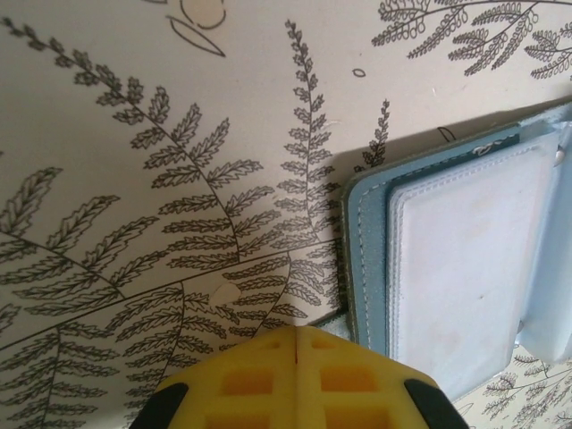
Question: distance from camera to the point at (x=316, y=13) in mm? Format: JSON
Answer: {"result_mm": 65}

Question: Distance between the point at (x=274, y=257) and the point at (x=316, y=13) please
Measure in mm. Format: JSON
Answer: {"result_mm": 52}

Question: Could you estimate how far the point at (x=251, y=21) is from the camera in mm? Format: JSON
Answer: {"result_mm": 61}

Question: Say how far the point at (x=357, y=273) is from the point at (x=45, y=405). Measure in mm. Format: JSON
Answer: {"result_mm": 74}

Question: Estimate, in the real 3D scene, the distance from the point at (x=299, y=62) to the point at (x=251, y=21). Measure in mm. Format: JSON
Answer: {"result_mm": 12}

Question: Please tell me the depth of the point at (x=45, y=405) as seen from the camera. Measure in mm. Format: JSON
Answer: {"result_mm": 72}

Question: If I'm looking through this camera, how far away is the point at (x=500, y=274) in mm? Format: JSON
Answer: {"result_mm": 109}

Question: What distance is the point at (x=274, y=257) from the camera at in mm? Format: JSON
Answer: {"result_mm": 83}

